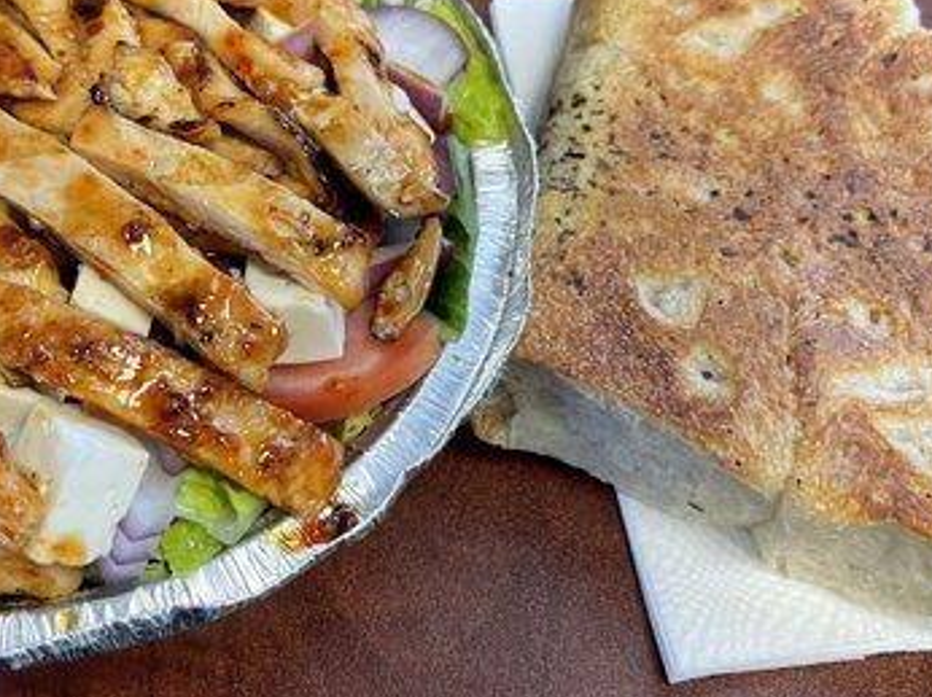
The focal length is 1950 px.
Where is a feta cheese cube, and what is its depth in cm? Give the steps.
Pixel: (79, 477)
Endpoints: (65, 405), (92, 561)
Size in the image = √((92 − 65)² + (561 − 405)²) = 158 px
Real size ≈ 3.1 cm
Depth = focal length × real size ÷ size in the image = 1950 × 3.1 ÷ 158 = 38.3 cm
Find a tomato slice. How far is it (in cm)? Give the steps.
Pixel: (356, 372)
Endpoints: (276, 405), (437, 337)
Size in the image = √((437 − 276)² + (405 − 337)²) = 175 px
Real size ≈ 3.7 cm
Depth = focal length × real size ÷ size in the image = 1950 × 3.7 ÷ 175 = 41.2 cm
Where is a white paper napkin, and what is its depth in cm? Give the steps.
Pixel: (720, 561)
Endpoints: (494, 1), (817, 657)
Size in the image = √((817 − 494)² + (657 − 1)²) = 731 px
Real size ≈ 16.7 cm
Depth = focal length × real size ÷ size in the image = 1950 × 16.7 ÷ 731 = 44.5 cm
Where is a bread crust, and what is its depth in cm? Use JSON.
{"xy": [833, 270], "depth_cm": 46.8}
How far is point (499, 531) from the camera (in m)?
0.463
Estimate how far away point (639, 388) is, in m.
0.448
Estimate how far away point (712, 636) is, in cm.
43.8
